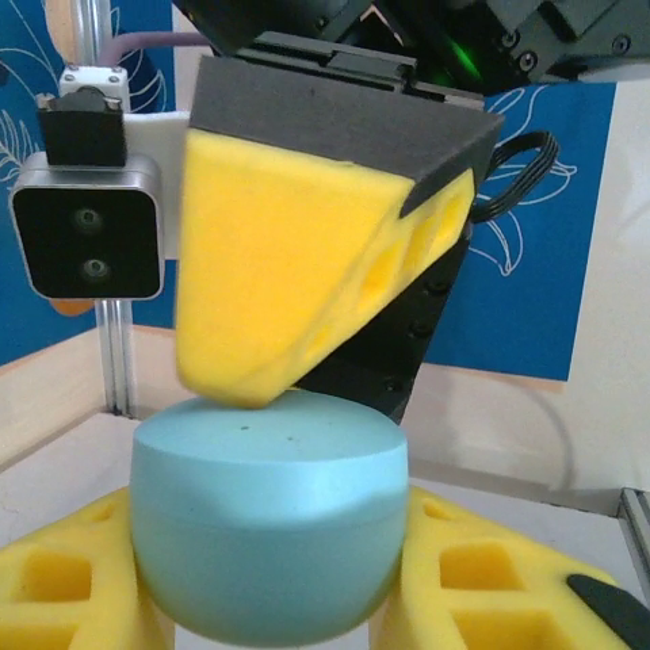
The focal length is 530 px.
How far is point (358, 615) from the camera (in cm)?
6.7
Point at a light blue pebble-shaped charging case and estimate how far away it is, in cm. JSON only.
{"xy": [268, 528], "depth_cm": 6.1}
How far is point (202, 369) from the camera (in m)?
0.082
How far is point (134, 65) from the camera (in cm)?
75.1
